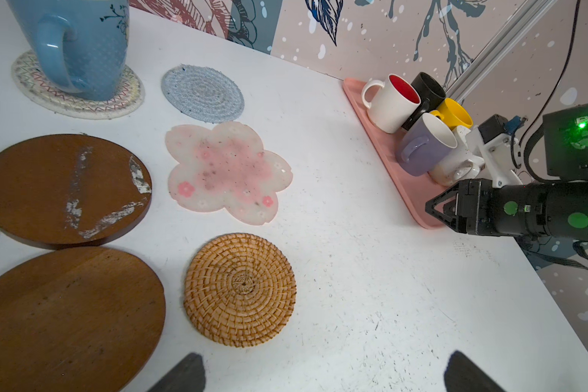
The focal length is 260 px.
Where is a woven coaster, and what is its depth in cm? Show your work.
Pixel: (239, 280)
Edge pixels: (236, 346), (244, 233)
Size in the image = √((244 - 236)² + (346 - 233)²) = 113 px
Real size ≈ 10.4 cm
Distance = focal length · real size / size in the image = 260 · 10.4 / 113 = 23.9 cm
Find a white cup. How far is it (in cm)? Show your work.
Pixel: (397, 101)
Edge pixels: (370, 119), (405, 80)
Size in the image = √((405 - 370)² + (119 - 80)²) = 52 px
Real size ≈ 11.1 cm
Distance = focal length · real size / size in the image = 260 · 11.1 / 52 = 55.5 cm
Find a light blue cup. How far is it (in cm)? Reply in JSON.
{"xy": [75, 26], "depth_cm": 20.8}
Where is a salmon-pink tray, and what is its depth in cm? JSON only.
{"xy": [419, 189], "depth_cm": 51.2}
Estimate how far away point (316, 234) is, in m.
0.334
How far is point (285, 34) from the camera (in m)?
0.527
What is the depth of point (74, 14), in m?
0.202
